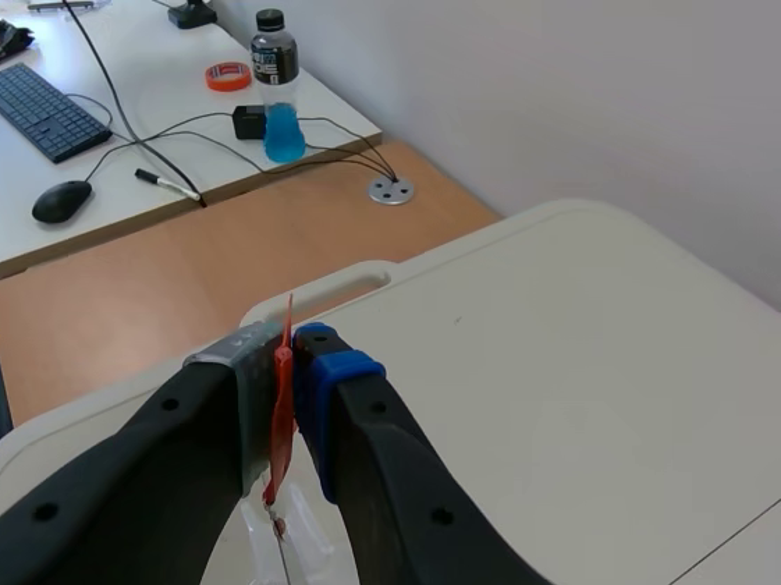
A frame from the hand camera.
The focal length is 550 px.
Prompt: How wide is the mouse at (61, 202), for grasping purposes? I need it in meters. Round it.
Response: 0.06 meters

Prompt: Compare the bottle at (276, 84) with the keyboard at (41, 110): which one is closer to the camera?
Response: The bottle

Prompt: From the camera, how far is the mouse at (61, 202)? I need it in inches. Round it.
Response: 33 inches

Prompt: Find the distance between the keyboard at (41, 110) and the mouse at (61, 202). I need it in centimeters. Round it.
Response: 35 centimeters

